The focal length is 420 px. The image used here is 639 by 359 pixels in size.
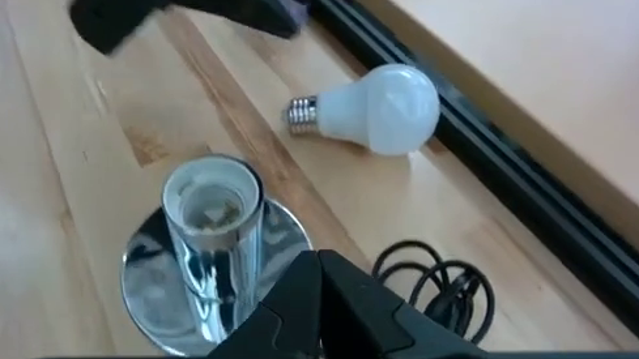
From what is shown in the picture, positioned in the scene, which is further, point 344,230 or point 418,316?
point 344,230

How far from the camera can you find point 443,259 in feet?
0.81

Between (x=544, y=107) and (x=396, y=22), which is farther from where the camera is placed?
(x=396, y=22)

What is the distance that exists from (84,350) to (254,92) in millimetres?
206

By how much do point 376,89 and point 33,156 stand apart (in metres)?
0.22

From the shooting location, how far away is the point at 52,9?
0.36m

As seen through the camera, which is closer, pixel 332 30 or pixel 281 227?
pixel 281 227

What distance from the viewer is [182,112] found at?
298 mm

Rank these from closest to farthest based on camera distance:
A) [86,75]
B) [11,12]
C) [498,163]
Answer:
[498,163] < [86,75] < [11,12]

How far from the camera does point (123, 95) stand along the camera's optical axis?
30.1cm

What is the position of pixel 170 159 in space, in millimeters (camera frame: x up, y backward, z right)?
(13, -269, -96)

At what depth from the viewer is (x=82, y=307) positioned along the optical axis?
0.20 metres

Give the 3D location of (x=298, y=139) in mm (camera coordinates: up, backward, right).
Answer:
(27, -294, -15)

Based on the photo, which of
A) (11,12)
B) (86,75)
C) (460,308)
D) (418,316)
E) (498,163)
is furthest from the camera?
(11,12)

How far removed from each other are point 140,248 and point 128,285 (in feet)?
0.07

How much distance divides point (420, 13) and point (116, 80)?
0.27 m

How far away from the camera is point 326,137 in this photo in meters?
0.30

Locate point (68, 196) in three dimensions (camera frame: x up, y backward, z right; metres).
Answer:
(-0.010, -0.242, -0.149)

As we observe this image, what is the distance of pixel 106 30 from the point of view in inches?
7.21

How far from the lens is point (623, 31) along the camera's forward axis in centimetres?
42.3

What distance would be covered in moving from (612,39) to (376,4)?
0.710ft

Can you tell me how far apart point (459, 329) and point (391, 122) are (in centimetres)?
12.3

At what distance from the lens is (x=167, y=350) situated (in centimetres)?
19.0
